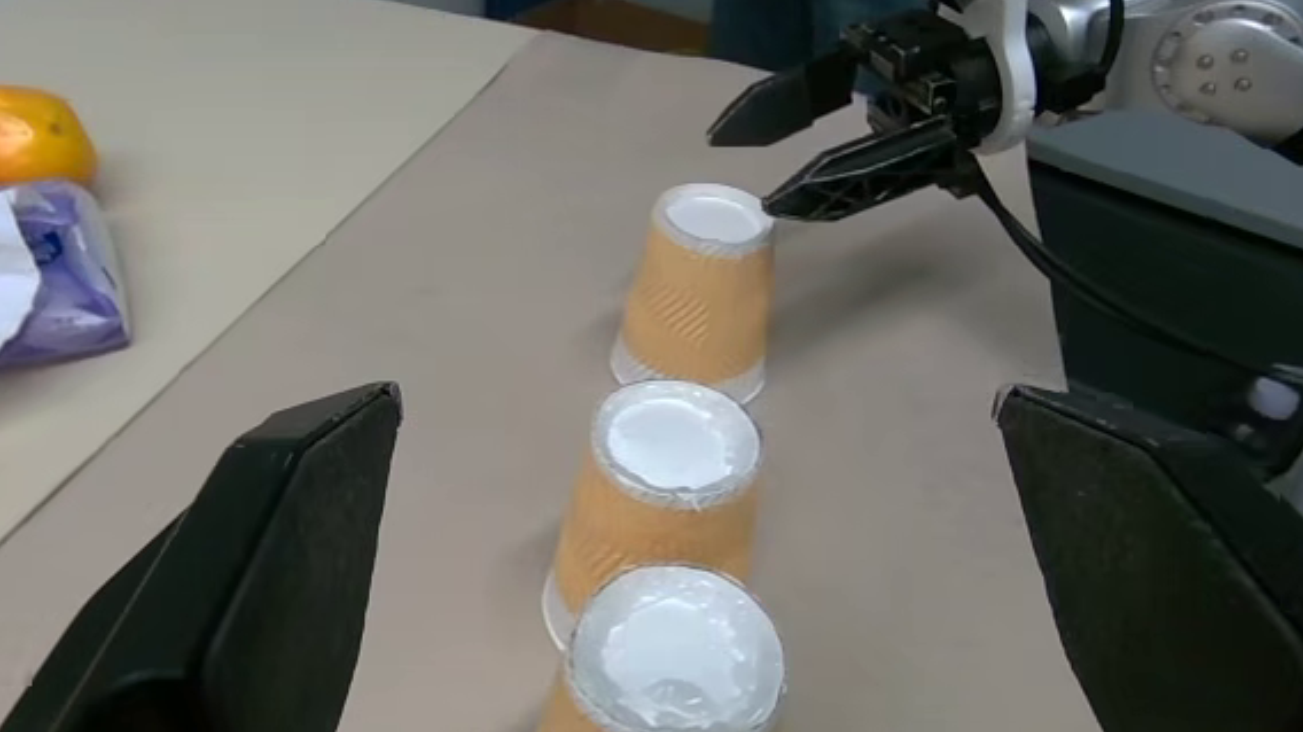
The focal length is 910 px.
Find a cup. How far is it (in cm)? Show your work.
Position in the image: (698, 308)
Edges: (636, 278), (769, 300)
Size in the image = √((769 - 636)² + (300 - 278)²) = 135 px
Physical size ≈ 5.8 cm
Distance = focal length · physical size / size in the image = 910 · 5.8 / 135 = 39.1 cm
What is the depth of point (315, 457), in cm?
7.8
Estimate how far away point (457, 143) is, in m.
0.584
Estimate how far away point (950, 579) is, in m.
0.342
